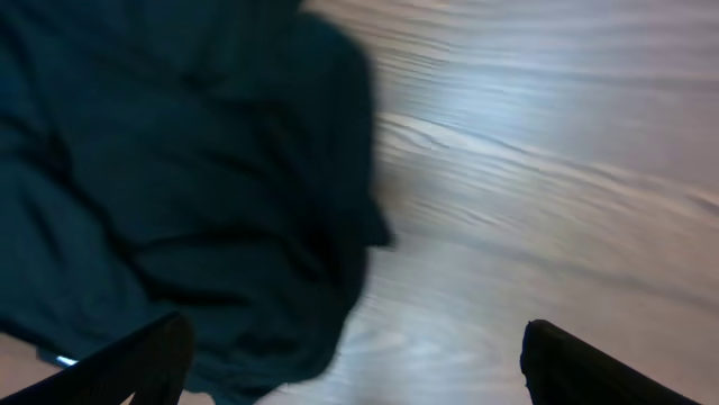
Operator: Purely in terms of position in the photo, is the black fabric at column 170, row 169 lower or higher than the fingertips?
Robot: Higher.
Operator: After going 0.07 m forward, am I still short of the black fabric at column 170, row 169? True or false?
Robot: True.
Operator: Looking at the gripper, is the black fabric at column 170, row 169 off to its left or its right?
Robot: left
